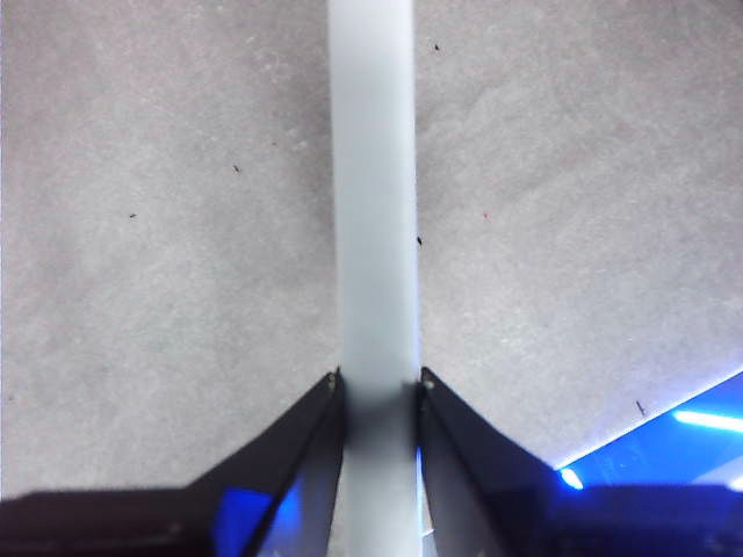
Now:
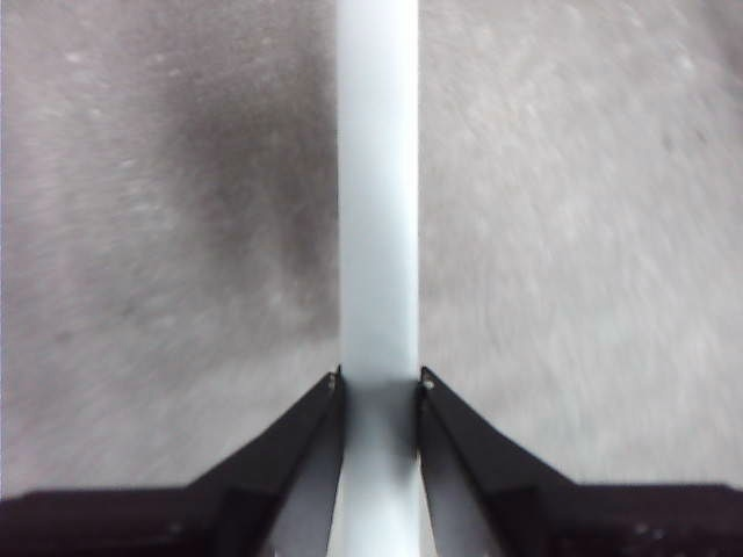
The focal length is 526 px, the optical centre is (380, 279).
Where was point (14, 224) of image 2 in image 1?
[188, 101]
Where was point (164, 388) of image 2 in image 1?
[311, 193]
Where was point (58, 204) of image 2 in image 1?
[213, 81]
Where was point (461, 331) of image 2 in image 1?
[535, 106]
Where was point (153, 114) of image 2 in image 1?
out of view
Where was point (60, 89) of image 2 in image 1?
[195, 0]
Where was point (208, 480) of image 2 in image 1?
on the gripper
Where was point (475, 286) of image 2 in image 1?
[541, 66]
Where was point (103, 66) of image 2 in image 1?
out of view
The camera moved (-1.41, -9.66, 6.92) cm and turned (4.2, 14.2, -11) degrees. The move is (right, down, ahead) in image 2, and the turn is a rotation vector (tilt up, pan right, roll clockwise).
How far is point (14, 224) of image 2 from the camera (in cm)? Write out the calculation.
In image 1: (188, 101)
Lens distortion: small
With the camera's turn undone = (188, 101) rotated by (-4.2, -14.2, 11) degrees = (71, 74)
Parallax in y = 74 - 224 = -150 px
Pixels from centre = 74 - 279 = -205 px
Depth = (focal length * move down - pixels from centre * move ahead) / parallax = (526 * (-9.66) - (-205) * 6.92) / (-150) = (-5081.16 - (-1418.6)) / (-150) = -3662.56 / (-150) = 24.4 cm
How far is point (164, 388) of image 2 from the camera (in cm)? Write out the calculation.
In image 1: (311, 193)
Lens distortion: small
With the camera's turn undone = (311, 193) rotated by (-4.2, -14.2, 11) degrees = (189, 203)
Parallax in y = 203 - 388 = -185 px
Pixels from centre = 203 - 279 = -76 px
Depth = (focal length * move down - pixels from centre * move ahead) / parallax = (526 * (-9.66) - (-76) * 6.92) / (-185) = (-5081.16 - (-525.92)) / (-185) = -4555.24 / (-185) = 24.6 cm
